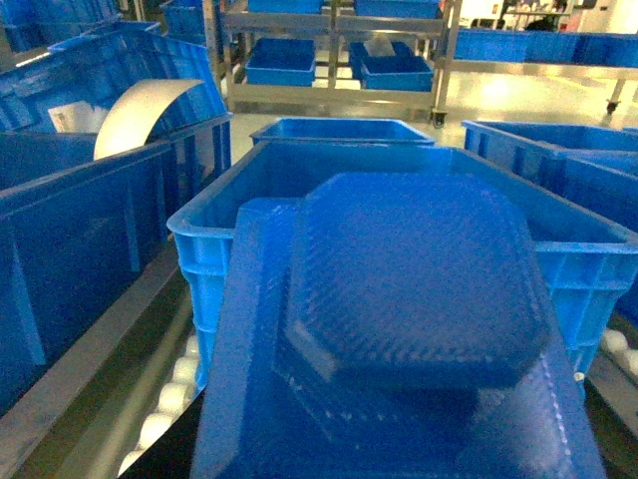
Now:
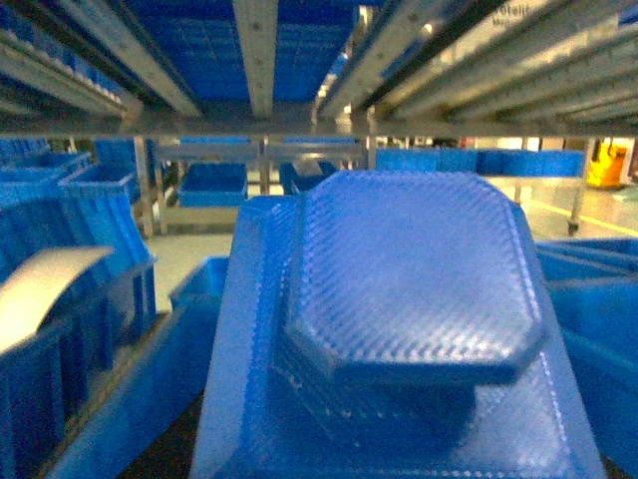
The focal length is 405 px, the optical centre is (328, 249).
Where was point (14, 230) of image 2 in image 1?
[117, 58]
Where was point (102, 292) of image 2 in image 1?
[190, 131]
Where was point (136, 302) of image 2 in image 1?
[215, 154]
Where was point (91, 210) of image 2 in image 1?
[177, 53]
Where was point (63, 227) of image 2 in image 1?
[156, 63]
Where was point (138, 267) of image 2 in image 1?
[217, 118]
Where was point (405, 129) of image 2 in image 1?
out of view
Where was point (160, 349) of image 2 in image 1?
[251, 162]
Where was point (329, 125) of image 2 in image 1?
out of view
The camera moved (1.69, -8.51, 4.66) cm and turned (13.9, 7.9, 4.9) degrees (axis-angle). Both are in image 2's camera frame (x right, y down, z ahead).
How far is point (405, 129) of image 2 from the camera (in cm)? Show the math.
In image 1: out of view, so can't triangulate
Depth ≈ 95.0 cm
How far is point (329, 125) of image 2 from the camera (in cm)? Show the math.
In image 1: out of view, so can't triangulate
Depth ≈ 91.9 cm
